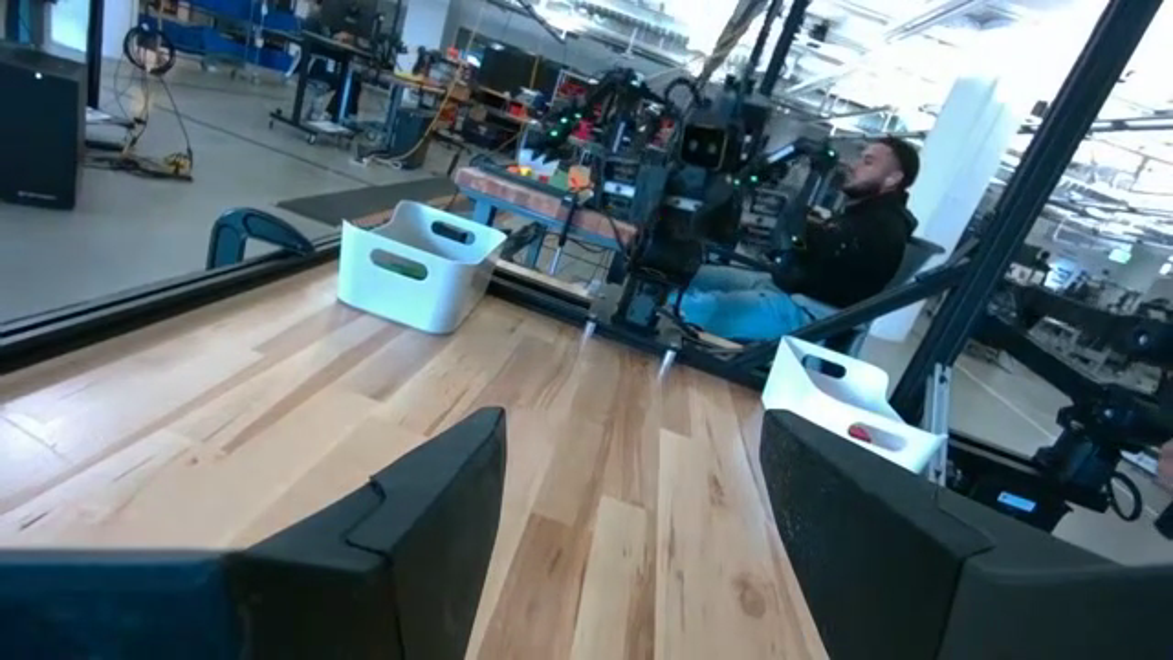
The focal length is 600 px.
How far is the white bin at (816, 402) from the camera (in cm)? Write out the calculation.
Physical size ≈ 19.0 cm
Edge pixels: (773, 367), (945, 441)
Apparent size = √((945 − 773)² + (441 − 367)²) = 187 px
Depth = focal length × physical size ÷ apparent size = 600 × 19.0 ÷ 187 = 61.0 cm
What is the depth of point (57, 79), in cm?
256.9
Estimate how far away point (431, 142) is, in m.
4.875
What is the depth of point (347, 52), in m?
4.600
